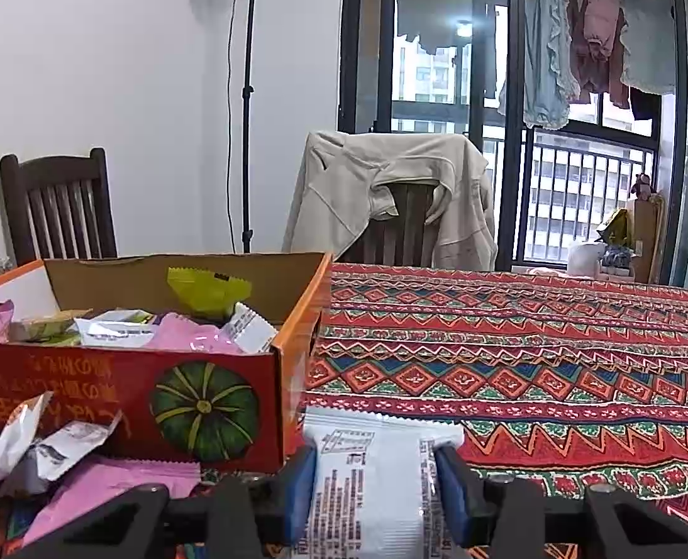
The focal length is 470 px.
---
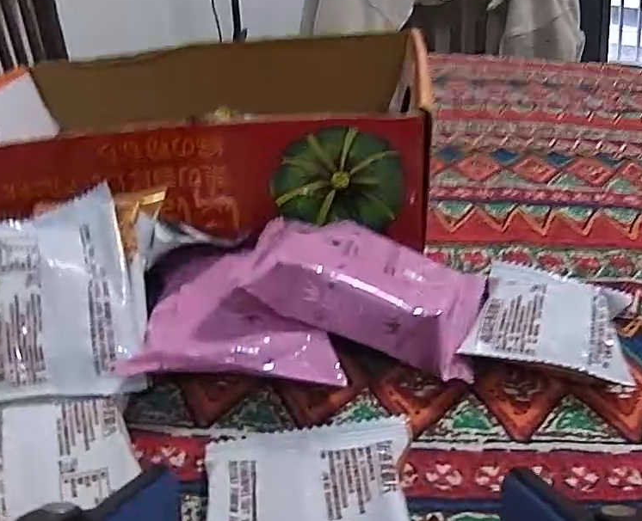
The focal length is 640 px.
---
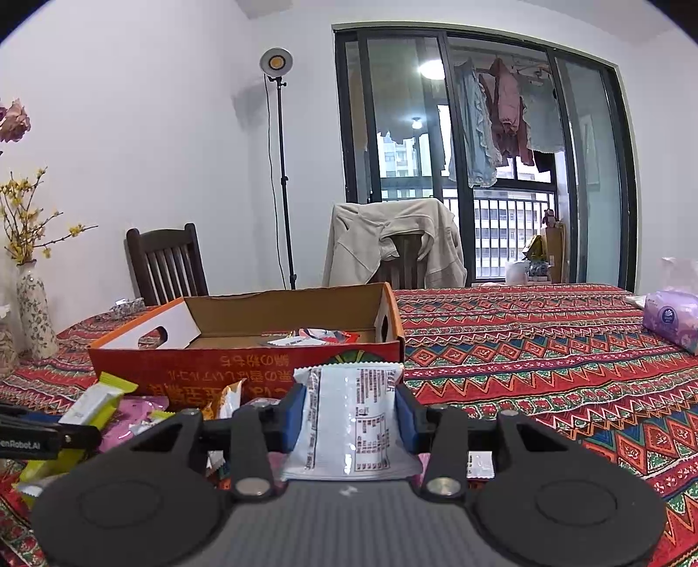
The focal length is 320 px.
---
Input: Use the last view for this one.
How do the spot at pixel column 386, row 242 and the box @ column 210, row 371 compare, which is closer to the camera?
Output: The box @ column 210, row 371.
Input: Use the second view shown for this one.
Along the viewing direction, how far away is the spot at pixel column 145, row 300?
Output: 0.8 feet.
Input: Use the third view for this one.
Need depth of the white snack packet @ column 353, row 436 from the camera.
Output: 0.4 feet.
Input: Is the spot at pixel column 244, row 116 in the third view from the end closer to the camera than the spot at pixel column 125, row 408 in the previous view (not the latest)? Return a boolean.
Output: False
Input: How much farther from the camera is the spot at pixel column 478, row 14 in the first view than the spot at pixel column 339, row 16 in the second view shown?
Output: 2.1 feet.
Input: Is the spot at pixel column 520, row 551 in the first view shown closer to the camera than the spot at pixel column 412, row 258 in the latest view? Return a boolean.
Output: True
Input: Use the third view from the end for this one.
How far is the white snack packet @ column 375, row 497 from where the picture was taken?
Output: 0.4 feet.
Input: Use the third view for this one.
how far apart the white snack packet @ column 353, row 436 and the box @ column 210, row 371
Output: 0.6 feet.
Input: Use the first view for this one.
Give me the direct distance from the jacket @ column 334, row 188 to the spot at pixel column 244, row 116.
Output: 2.4 feet.
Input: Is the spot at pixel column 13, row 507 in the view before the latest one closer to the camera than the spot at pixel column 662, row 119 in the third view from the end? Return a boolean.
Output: True
